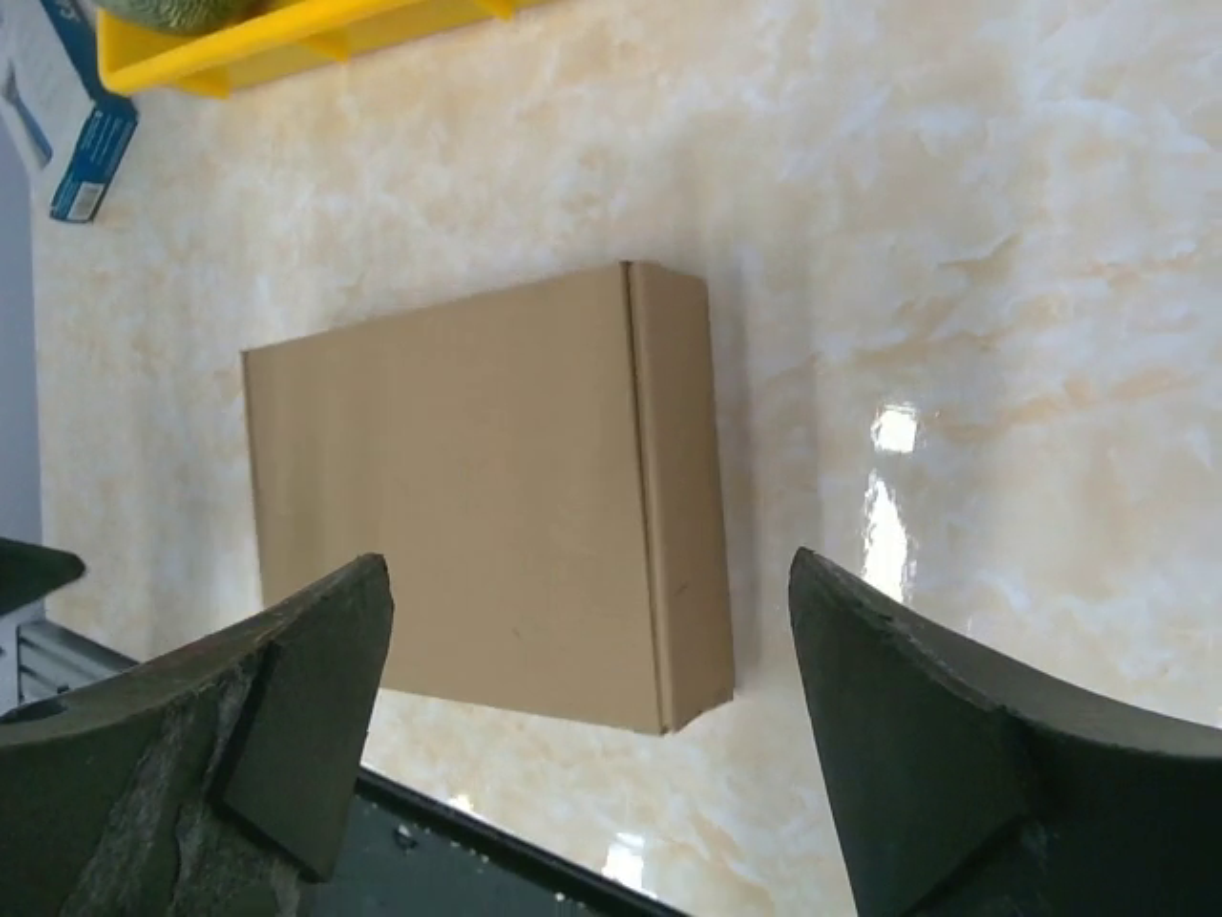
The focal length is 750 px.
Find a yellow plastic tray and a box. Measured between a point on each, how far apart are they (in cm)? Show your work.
Yellow plastic tray: pixel (294, 37), depth ~ 39.1 cm
Box: pixel (516, 440), depth ~ 31.4 cm
Gap in the image plane ~ 25.1 cm
Depth gap = 39.1 - 31.4 = 7.7 cm
Straight-line distance = sqrt(gap in the image plane**2 + depth gap**2) = sqrt(25.1**2 + 7.7**2) = 26.3 cm
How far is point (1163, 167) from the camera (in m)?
0.24
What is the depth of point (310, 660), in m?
0.10
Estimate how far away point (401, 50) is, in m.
0.42
